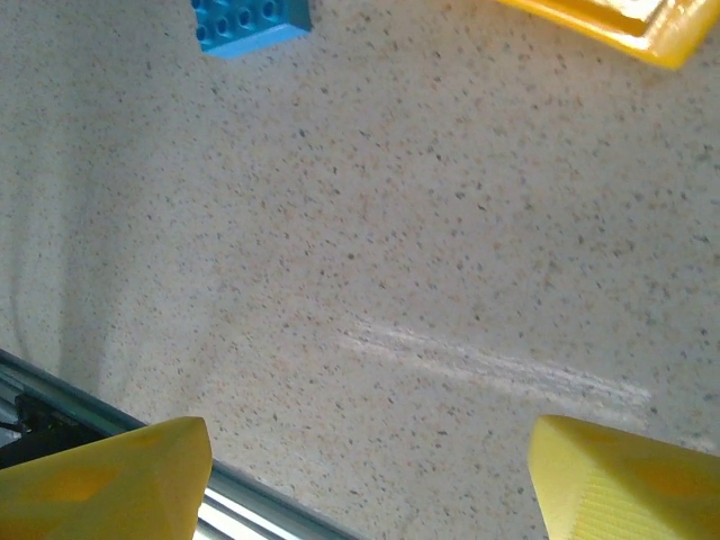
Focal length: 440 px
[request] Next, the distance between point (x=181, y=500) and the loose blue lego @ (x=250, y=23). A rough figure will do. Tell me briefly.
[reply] From point (x=181, y=500) to the loose blue lego @ (x=250, y=23) it is 0.22 m.
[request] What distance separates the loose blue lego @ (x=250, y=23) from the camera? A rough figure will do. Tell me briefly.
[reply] The estimated depth of the loose blue lego @ (x=250, y=23) from the camera is 0.22 m.
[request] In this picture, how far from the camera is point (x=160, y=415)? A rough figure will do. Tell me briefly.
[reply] The range from the camera to point (x=160, y=415) is 0.38 m.
